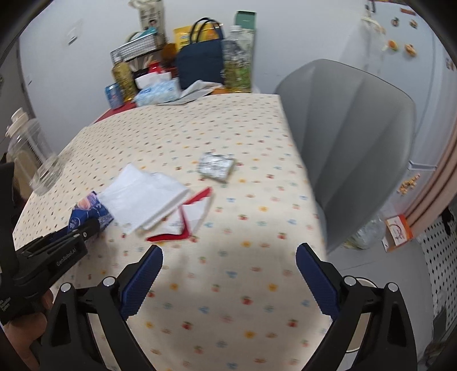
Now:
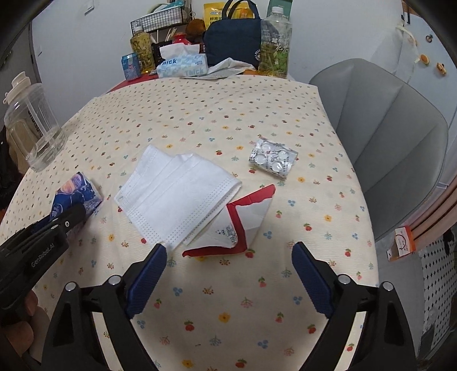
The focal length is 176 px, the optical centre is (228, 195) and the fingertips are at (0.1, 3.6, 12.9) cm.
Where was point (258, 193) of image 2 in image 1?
[199, 195]
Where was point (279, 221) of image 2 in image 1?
[218, 214]
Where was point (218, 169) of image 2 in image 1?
[172, 181]
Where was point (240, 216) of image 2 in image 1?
[185, 212]
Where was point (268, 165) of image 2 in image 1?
[210, 173]
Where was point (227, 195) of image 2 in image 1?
[178, 199]
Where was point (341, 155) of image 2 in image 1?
[288, 155]
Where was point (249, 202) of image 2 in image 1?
[192, 201]
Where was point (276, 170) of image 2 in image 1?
[216, 176]
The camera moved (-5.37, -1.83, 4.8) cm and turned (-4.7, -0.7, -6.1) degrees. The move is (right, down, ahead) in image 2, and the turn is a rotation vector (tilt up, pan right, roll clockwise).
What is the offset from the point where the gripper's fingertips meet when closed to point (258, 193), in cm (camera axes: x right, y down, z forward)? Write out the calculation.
In image 1: (199, 195)
Lens distortion: small
Corrected for the turn = (199, 195) rotated by (4.7, 0.7, 6.1) degrees = (202, 178)
Shift in x = 202 - 258 = -56 px
Pixels from centre = 202 - 228 = -26 px
Depth = (focal length × move right - pixels from centre × move ahead) / shift = (176 × (-5.37) - (-26) × 4.8) / (-56) = (-945.12 - (-124.8)) / (-56) = -820.32 / (-56) = 14.6 cm
Right of the camera = (x - centre x) × depth / focal length = (258 - 228) × 14.6 / 176 = 2.5 cm
Down from the camera = (y - centre y) × depth / focal length = (193 - 195) × 14.6 / 176 = -0.2 cm
Offset = (right, down, depth) - fingertips = (2.5, -0.2, 14.6) - (0.1, 3.6, 12.9) = (2.4, -3.8, 1.7) cm
If I closed now, would that point be between the fingertips? no
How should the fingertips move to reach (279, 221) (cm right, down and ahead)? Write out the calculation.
In image 1: (218, 214)
Lens distortion: small
Corrected for the turn = (218, 214) rotated by (4.7, 0.7, 6.1) degrees = (219, 198)
Shift in x = 219 - 279 = -60 px
Pixels from centre = 219 - 228 = -9 px
Depth = (focal length × move right - pixels from centre × move ahead) / shift = (176 × (-5.37) - (-9) × 4.8) / (-60) = (-945.12 - (-43.2)) / (-60) = -901.92 / (-60) = 15.0 cm
Right of the camera ≈ 4.6 cm
Down from the camera ≈ 2.2 cm
Offset = (right, down, depth) - fingertips = (4.6, 2.2, 15.0) - (0.1, 3.6, 12.9) = (4.5, -1.4, 2.1) cm
If I closed now, would that point be between the fingertips? no
